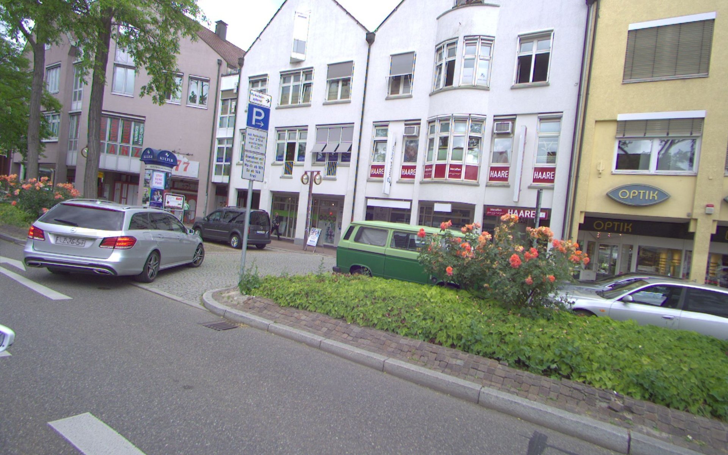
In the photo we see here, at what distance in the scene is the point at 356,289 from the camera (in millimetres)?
6323

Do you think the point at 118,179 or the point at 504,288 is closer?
the point at 504,288

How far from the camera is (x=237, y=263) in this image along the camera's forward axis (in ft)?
42.0

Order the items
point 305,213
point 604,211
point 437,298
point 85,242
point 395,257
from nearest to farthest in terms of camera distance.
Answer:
point 437,298 < point 85,242 < point 395,257 < point 604,211 < point 305,213

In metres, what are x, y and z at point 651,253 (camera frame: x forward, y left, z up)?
(16.25, -12.43, -0.66)

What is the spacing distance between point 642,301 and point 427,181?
10.6 m

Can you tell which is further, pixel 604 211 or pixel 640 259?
pixel 640 259

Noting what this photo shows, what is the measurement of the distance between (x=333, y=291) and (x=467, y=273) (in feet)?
7.51

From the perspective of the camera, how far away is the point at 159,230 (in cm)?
800

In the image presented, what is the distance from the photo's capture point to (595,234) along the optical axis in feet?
55.8

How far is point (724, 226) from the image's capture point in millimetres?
14348

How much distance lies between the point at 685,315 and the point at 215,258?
1301 centimetres

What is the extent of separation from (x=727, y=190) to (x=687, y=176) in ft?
3.93

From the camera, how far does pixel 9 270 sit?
7.12 meters

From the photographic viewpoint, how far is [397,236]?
11195 mm

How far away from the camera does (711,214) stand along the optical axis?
12881mm

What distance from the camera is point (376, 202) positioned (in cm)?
1974

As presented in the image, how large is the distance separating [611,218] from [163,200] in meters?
21.2

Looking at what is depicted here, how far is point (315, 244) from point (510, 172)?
383 inches

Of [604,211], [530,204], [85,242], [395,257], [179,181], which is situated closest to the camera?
[85,242]

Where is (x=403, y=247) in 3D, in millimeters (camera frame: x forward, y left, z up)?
(11172, -1129, -263)

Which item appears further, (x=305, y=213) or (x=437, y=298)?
(x=305, y=213)

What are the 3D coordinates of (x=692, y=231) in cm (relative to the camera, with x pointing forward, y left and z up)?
(1322, -1154, 22)
